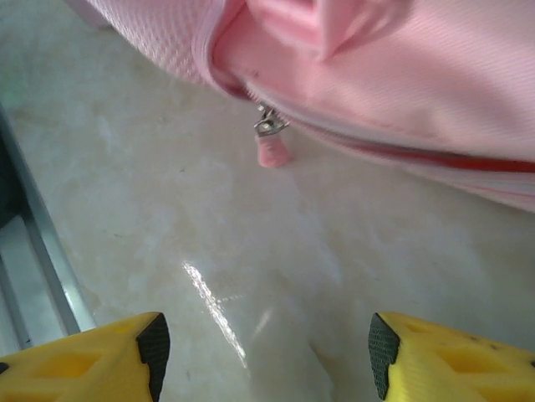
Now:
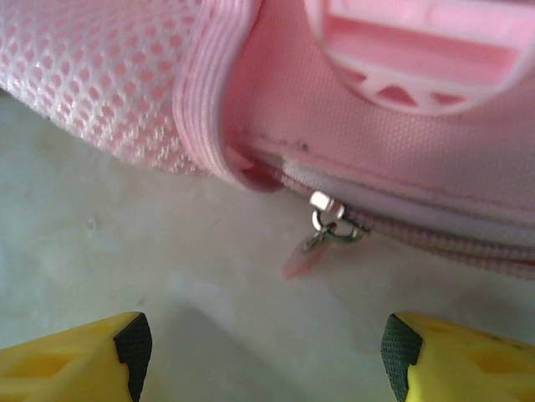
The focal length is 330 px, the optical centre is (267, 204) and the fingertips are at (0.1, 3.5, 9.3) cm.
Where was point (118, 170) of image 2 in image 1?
[179, 88]
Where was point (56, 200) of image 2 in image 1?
[142, 104]
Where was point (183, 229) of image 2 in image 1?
[214, 130]
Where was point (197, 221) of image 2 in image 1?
[223, 125]
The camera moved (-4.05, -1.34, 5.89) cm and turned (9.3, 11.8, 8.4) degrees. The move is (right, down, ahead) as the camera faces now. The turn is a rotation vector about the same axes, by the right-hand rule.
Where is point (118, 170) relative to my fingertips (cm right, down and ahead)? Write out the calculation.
In image 1: (179, 88)
Lens distortion: small
Without the rotation = (179, 88) rotated by (-9.3, -11.8, -8.4) degrees = (93, 158)
Shift in x = 93 - 118 = -25 px
Pixels from centre = 93 - 267 = -174 px
Depth = (focal length × move right - pixels from centre × move ahead) / shift = (330 × (-4.05) - (-174) × 5.89) / (-25) = (-1336.5 - (-1024.86)) / (-25) = -311.64 / (-25) = 12.5 cm
Right of the camera = (x - centre x) × depth / focal length = (118 - 267) × 12.5 / 330 = -5.6 cm
Down from the camera = (y - centre y) × depth / focal length = (170 - 204) × 12.5 / 330 = -1.3 cm
Offset = (right, down, depth) - fingertips = (-5.6, -1.3, 12.5) - (0.1, 3.5, 9.3) = (-5.7, -4.8, 3.2) cm
Between the fingers? no
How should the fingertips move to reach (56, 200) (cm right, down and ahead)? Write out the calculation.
In image 1: (142, 104)
Lens distortion: small
Without the rotation = (142, 104) rotated by (-9.3, -11.8, -8.4) degrees = (51, 178)
Shift in y = 178 - 200 = -22 px
Pixels from centre = 178 - 204 = -26 px
Depth = (focal length × move down - pixels from centre × move ahead) / shift = (330 × (-1.34) - (-26) × 5.89) / (-22) = (-442.2 - (-153.14)) / (-22) = -289.06 / (-22) = 13.1 cm
Right of the camera = (x - centre x) × depth / focal length = (56 - 267) × 13.1 / 330 = -8.4 cm
Down from the camera = (y - centre y) × depth / focal length = (200 - 204) × 13.1 / 330 = -0.2 cm
Offset = (right, down, depth) - fingertips = (-8.4, -0.2, 13.1) - (0.1, 3.5, 9.3) = (-8.5, -3.7, 3.8) cm
Between the fingers? no
